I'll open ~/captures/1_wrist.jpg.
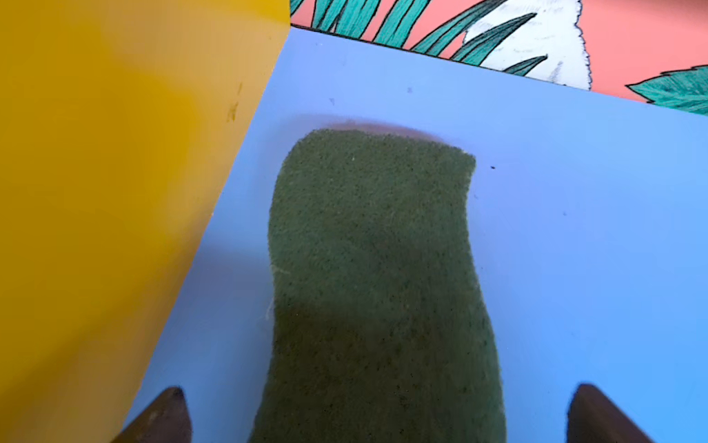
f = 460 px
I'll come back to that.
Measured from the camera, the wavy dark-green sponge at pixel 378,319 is 14.6 centimeters away.
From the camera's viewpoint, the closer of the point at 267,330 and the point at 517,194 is the point at 267,330.
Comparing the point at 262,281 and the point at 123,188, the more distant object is the point at 262,281.
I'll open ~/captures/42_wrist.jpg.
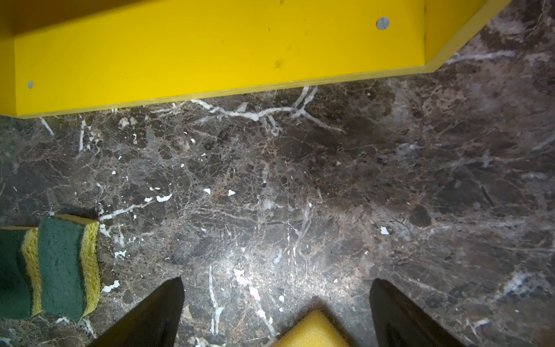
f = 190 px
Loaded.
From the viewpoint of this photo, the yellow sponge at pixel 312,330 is 16.5 centimeters away.
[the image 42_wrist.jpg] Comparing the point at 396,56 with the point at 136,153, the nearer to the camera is the point at 396,56.
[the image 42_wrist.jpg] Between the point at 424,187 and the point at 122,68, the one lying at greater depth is the point at 122,68.
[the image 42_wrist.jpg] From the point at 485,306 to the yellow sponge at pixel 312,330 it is 13.9 centimeters.
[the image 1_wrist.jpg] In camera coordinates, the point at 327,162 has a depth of 17.0 centimeters.
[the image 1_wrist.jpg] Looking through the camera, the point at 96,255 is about 11.1 centimeters away.
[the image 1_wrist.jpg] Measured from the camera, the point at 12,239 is 8.4 centimeters away.
